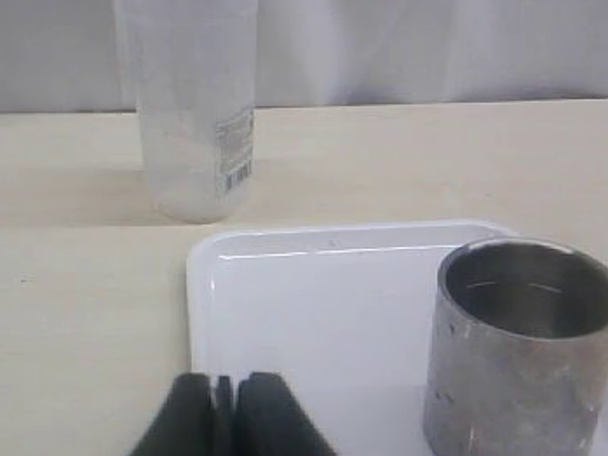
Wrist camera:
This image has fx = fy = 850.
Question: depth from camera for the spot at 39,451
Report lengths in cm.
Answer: ~36.2 centimeters

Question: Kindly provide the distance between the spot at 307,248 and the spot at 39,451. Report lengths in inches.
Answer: ~7.8 inches

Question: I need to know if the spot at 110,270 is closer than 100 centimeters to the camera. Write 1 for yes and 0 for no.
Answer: 1

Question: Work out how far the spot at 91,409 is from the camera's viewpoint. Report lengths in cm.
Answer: ~38.5 centimeters

